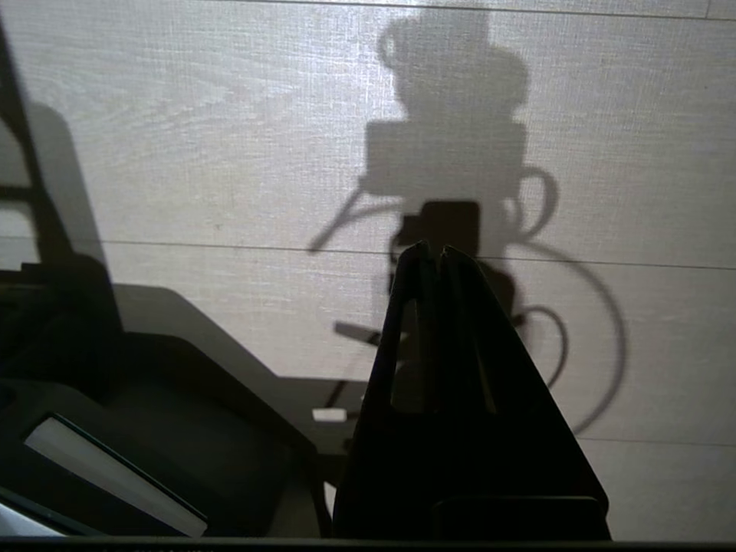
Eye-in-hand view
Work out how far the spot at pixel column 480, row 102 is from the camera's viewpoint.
~38.3 cm

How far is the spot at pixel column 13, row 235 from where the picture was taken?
~45.9 cm

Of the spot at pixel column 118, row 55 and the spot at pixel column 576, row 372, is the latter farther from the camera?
yes

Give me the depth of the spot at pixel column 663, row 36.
~35.4 cm

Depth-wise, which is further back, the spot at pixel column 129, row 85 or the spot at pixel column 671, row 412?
the spot at pixel column 671, row 412

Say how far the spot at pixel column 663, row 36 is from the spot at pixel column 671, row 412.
~35.5 cm

